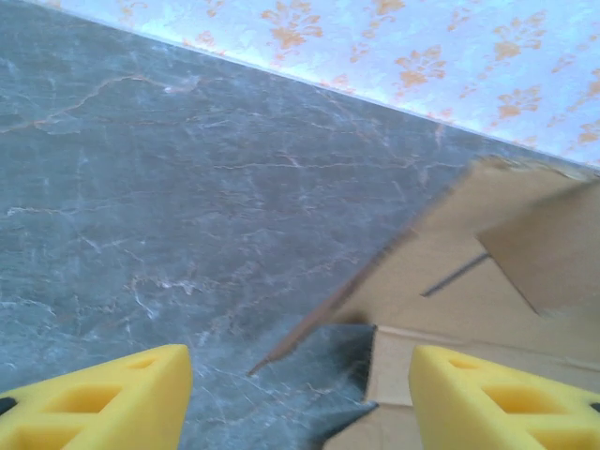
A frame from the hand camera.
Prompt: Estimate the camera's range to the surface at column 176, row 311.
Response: Measured from the camera, the surface at column 176, row 311 is 22.1 cm away.

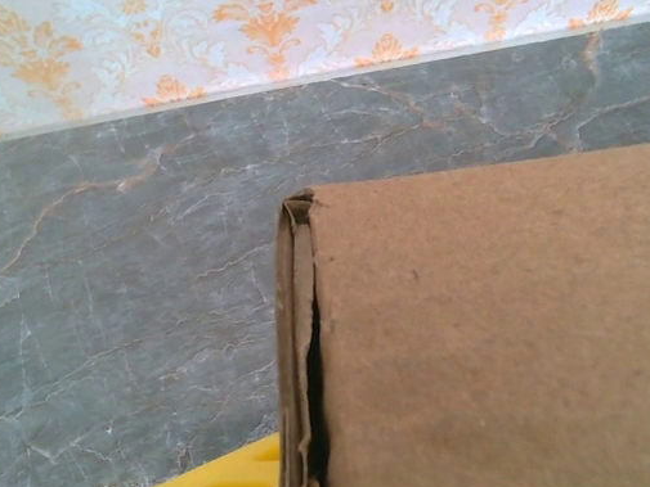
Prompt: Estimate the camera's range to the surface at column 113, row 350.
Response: Measured from the camera, the surface at column 113, row 350 is 23.3 cm away.

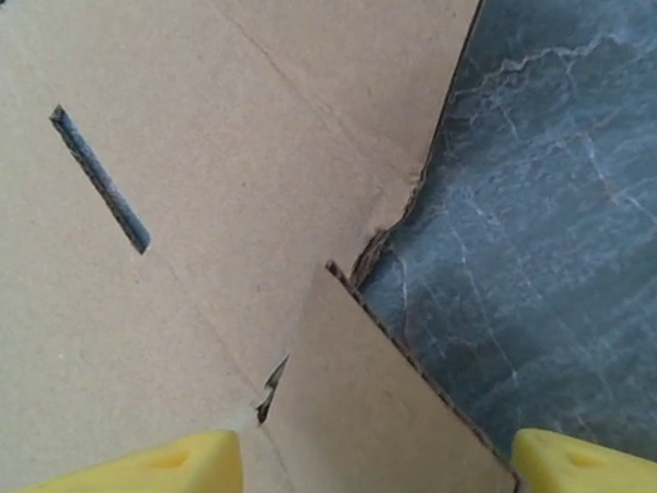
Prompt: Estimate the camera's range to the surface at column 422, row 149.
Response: Measured from the camera, the surface at column 422, row 149 is 10.5 cm away.

